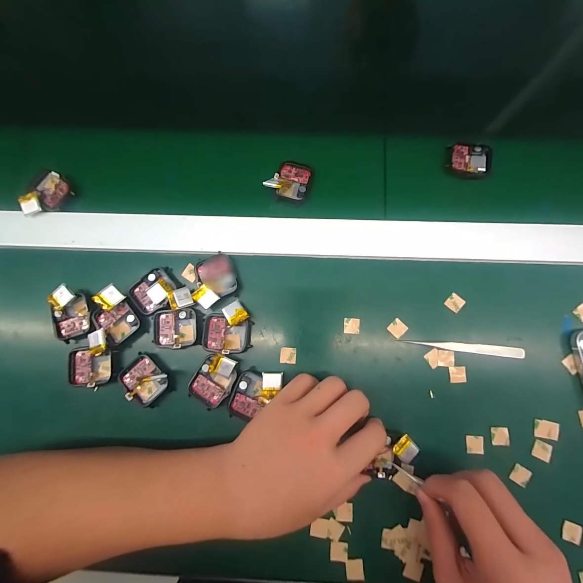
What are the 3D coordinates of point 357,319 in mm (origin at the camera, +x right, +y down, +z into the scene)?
(66, 28, 283)

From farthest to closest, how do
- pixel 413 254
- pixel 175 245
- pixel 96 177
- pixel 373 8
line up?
pixel 373 8
pixel 413 254
pixel 175 245
pixel 96 177

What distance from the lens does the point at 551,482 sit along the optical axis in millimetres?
260

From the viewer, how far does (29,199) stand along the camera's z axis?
0.971 ft

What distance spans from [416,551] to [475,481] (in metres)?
0.107

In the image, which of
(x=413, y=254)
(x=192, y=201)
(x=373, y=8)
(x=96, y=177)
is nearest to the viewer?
(x=96, y=177)

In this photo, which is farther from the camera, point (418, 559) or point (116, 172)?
point (116, 172)

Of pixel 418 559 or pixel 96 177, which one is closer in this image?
pixel 418 559

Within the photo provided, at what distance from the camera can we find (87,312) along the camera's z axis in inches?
11.03

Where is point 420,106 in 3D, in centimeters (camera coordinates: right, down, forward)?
(43.4, -62.0, 95.3)

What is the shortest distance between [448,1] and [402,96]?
0.774 ft

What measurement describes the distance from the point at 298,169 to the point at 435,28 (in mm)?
934

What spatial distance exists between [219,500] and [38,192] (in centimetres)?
35.0

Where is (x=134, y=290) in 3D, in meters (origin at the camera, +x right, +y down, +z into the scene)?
(-0.156, -0.001, 0.282)

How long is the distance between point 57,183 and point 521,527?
1.647 feet

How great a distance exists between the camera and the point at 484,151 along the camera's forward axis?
0.305 metres

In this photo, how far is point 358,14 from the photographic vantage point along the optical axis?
87.3cm

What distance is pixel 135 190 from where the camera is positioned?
0.427 metres

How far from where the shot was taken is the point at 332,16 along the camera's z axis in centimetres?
88.0

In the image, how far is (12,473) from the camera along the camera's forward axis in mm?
226

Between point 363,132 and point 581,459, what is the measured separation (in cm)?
109.4

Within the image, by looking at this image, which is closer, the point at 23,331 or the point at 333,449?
the point at 333,449

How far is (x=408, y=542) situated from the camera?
25.3 centimetres
